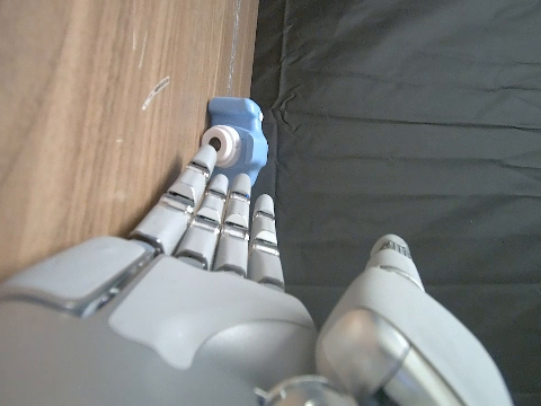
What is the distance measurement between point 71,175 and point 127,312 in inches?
2.36

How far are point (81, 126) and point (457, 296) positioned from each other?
842 millimetres

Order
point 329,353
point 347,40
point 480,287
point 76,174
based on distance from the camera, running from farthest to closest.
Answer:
1. point 347,40
2. point 480,287
3. point 76,174
4. point 329,353

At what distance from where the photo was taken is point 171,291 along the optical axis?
2.54 inches

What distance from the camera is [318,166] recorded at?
73.0 cm

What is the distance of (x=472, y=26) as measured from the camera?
0.759 metres

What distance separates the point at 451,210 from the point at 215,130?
713 millimetres

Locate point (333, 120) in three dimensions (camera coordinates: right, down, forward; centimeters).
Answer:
(18.1, -22.3, 74.5)

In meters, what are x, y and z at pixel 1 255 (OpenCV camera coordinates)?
(-0.074, 0.013, 0.066)

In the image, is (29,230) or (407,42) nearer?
(29,230)

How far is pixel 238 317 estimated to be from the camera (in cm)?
6.3

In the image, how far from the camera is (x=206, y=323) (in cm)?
6.0

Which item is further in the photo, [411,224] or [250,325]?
[411,224]

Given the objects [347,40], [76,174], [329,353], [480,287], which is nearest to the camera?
[329,353]

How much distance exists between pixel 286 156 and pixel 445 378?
0.712m

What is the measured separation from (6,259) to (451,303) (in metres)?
0.844

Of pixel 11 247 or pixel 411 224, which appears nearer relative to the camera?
pixel 11 247

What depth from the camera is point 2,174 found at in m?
0.065

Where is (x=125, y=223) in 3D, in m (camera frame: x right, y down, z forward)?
(-0.074, 0.010, 0.124)

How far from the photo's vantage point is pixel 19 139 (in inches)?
2.73

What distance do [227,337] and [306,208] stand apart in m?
0.668

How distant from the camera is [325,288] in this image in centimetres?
68.6

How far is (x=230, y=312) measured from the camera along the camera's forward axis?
0.210ft
